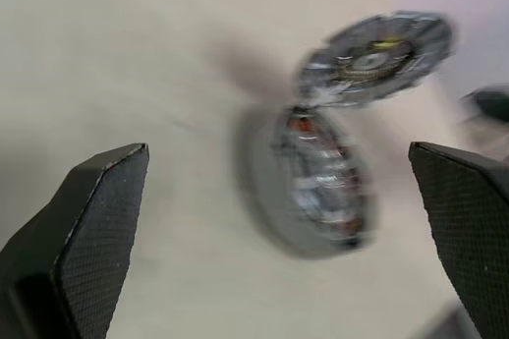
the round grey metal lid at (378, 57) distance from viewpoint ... 0.22 m
